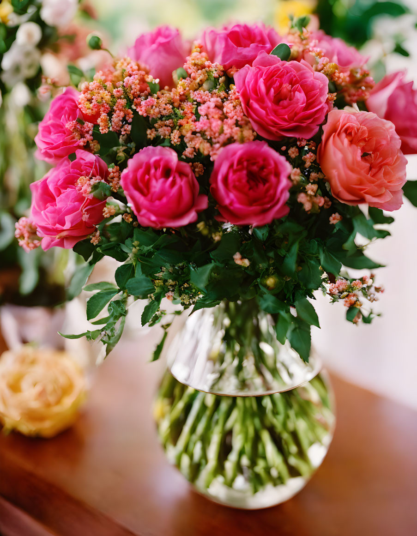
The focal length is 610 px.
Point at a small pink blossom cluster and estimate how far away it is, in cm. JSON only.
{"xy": [198, 111], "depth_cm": 45.7}
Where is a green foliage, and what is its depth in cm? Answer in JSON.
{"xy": [99, 302], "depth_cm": 51.0}
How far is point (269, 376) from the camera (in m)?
0.571
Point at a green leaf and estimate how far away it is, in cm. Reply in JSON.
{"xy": [300, 339], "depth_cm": 48.8}
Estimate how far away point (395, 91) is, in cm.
51.6
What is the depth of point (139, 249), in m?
0.478
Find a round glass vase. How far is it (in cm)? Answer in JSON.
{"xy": [242, 408], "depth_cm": 58.8}
